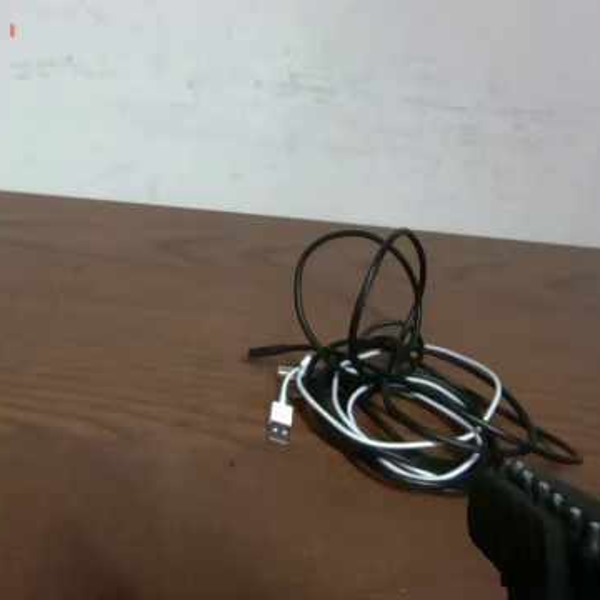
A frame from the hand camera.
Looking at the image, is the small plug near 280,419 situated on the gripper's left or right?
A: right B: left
A
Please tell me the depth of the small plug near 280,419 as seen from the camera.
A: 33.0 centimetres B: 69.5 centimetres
A
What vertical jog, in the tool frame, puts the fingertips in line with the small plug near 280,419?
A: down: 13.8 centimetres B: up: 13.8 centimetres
A
